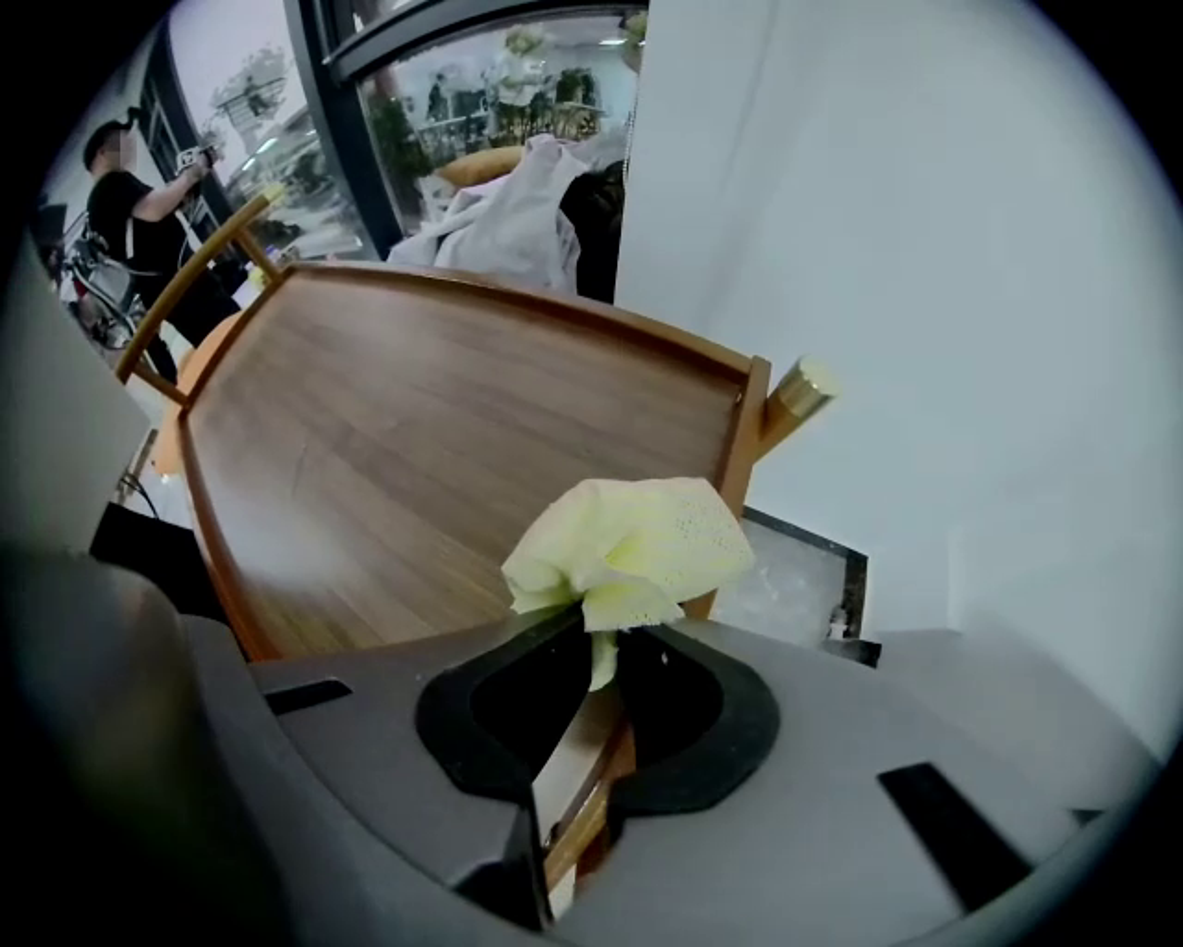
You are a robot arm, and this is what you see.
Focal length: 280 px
Looking at the picture, what's the actual width of the cloth near x=642, y=548 (centimetres)? 5.3
